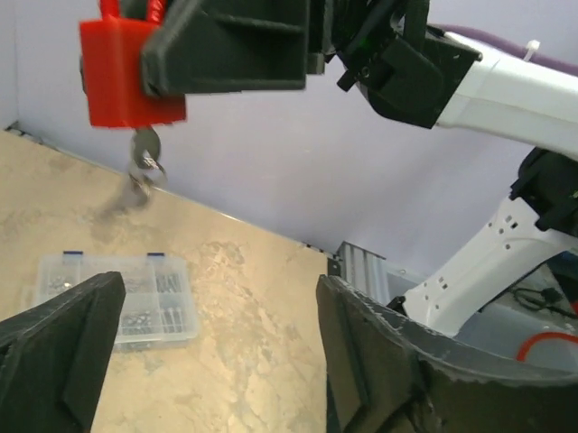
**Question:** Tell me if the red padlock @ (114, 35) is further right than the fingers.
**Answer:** No

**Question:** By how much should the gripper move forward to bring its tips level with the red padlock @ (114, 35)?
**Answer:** 2.9 cm

